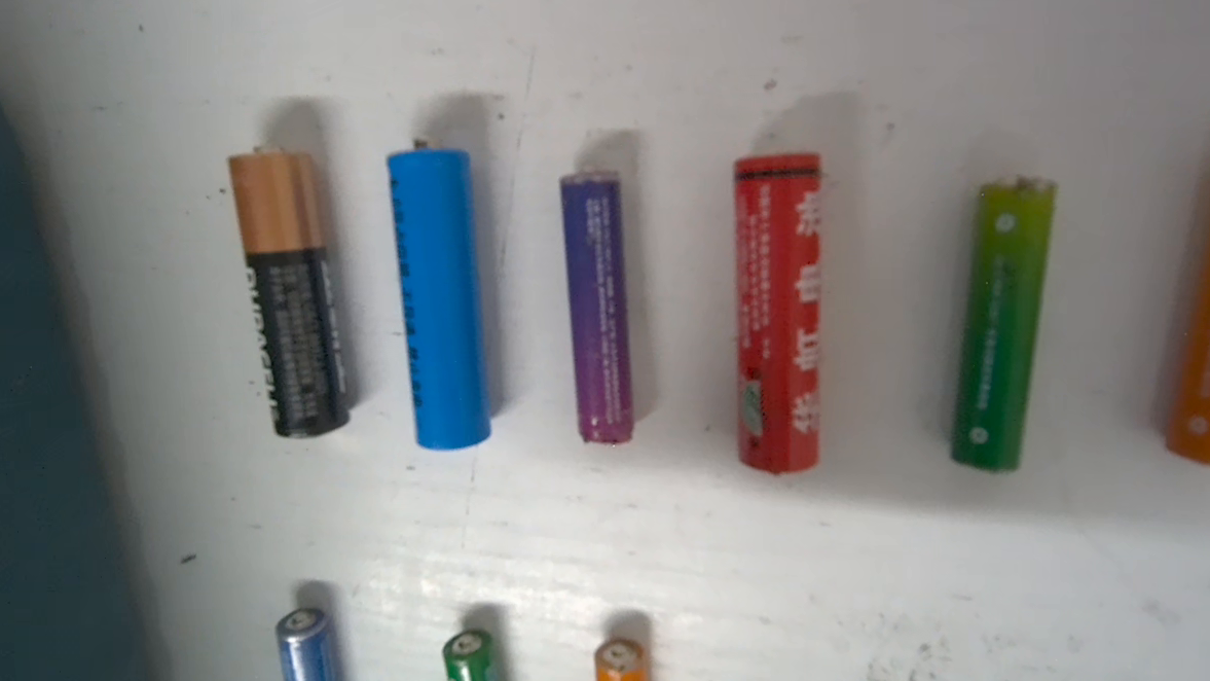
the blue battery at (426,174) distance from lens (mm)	113
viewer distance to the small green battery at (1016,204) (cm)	10.3
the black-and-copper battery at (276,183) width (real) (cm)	1.4
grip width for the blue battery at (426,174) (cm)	1.3
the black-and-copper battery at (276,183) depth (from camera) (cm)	11.9
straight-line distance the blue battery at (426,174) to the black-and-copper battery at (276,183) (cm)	2.8
